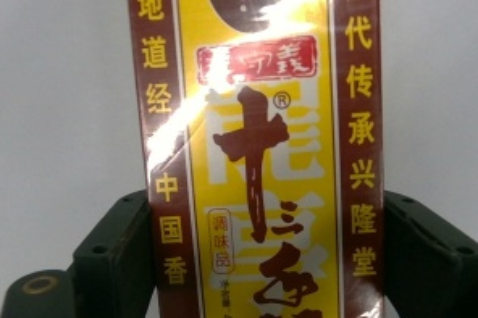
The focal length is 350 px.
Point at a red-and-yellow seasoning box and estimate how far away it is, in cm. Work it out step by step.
Position in the image: (257, 68)
Edges: (146, 169), (381, 162)
Size in the image = sqrt((381 - 146)^2 + (169 - 162)^2) = 235 px
Physical size ≈ 5.1 cm
Depth = focal length * physical size / size in the image = 350 * 5.1 / 235 = 7.6 cm
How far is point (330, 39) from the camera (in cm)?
7.0
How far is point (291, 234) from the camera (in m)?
0.077
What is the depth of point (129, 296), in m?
0.069
